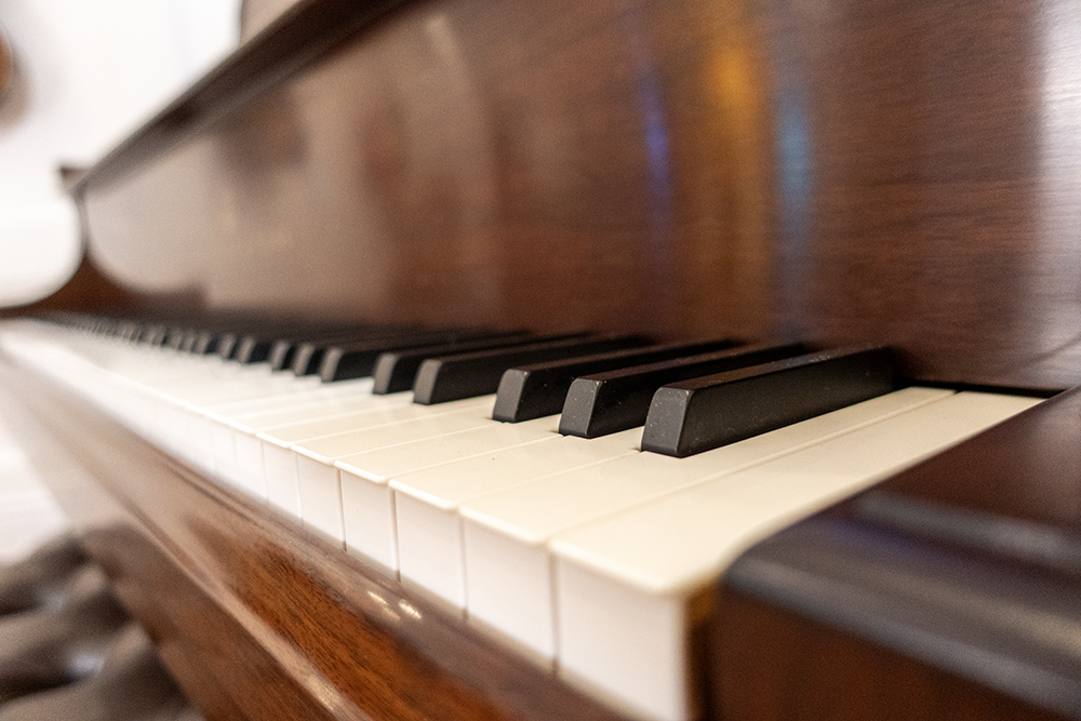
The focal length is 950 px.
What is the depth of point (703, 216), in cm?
34.2
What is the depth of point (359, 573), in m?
0.241
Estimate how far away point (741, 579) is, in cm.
15.5
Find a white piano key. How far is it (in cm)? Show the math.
Location: (603, 496)
Edge pixels: (469, 578), (949, 392)
Size in the image = √((949 − 469)² + (578 − 392)²) = 515 px
Actual size ≈ 10.9 cm
Depth = focal length × actual size ÷ size in the image = 950 × 10.9 ÷ 515 = 20.1 cm
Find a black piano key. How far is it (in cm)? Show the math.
Location: (761, 398)
Edge pixels: (642, 432), (891, 363)
Size in the image = √((891 − 642)² + (432 − 363)²) = 258 px
Actual size ≈ 6.8 cm
Depth = focal length × actual size ÷ size in the image = 950 × 6.8 ÷ 258 = 25.0 cm
